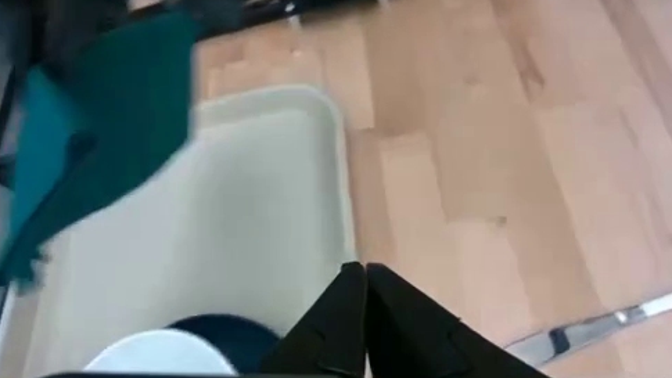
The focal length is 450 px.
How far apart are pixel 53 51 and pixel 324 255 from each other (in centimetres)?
25.5

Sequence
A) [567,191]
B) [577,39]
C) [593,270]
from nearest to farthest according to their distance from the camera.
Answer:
[593,270] < [567,191] < [577,39]

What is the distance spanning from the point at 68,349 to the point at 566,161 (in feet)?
1.57

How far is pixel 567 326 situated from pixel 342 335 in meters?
0.32

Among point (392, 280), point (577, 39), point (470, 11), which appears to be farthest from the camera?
point (470, 11)

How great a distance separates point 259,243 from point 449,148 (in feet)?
0.64

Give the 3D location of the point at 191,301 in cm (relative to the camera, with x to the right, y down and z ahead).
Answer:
(-13.3, 10.3, 39.9)

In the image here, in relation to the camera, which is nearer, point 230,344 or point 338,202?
point 230,344

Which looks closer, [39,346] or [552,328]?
[552,328]

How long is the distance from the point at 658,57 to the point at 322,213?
1.088 feet

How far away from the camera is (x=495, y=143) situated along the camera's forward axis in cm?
41.4

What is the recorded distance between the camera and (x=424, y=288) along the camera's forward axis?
1.195 ft

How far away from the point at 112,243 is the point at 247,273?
0.524 feet

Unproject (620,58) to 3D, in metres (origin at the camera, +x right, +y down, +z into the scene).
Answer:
(0.258, -0.118, 0.429)

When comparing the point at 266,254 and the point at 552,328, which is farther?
the point at 266,254

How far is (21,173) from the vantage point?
8.84 inches

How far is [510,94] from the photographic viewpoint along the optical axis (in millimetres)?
435

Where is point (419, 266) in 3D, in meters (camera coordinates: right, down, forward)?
(0.068, 0.065, 0.374)

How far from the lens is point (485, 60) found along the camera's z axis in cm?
46.0

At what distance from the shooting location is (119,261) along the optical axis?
43.7 cm

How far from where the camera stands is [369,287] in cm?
9.1

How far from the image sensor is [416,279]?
370 millimetres

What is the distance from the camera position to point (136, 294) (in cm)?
41.4
